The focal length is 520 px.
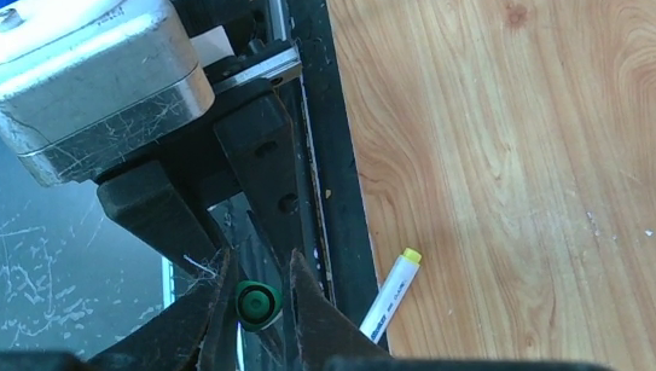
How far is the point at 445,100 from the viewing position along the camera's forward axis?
32.5 cm

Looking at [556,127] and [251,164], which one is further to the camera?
[556,127]

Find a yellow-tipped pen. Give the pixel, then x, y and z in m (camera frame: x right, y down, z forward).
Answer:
[390,296], at (0.035, 0.063, 0.296)

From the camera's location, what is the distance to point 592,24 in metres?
0.299

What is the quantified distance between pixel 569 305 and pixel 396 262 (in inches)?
3.49

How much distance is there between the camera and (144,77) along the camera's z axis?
9.7 centimetres

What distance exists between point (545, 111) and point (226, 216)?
8.45 inches

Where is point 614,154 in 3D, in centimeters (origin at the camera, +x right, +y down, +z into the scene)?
(14.5, -1.6, 27.7)

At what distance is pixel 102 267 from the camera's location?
1.344 ft

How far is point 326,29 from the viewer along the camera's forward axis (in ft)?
1.256

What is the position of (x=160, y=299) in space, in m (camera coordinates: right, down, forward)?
(-0.125, 0.084, 0.375)

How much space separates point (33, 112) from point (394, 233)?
245mm

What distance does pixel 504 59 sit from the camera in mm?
316

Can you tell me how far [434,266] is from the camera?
0.300 meters

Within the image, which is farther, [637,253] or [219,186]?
[637,253]

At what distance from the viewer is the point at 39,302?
1.420ft

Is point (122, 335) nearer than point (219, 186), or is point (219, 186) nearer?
point (219, 186)

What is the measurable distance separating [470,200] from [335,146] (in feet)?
0.321
